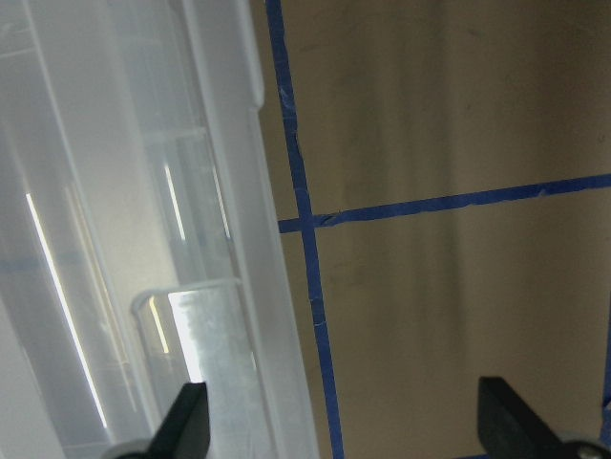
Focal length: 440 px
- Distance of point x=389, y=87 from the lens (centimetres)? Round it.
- 31cm
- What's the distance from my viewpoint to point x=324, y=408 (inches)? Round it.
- 15in
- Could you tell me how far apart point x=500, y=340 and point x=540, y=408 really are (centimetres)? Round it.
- 8cm
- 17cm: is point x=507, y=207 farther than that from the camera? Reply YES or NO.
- YES
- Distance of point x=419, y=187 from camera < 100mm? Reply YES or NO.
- NO
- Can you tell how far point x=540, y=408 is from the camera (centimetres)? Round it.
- 38cm
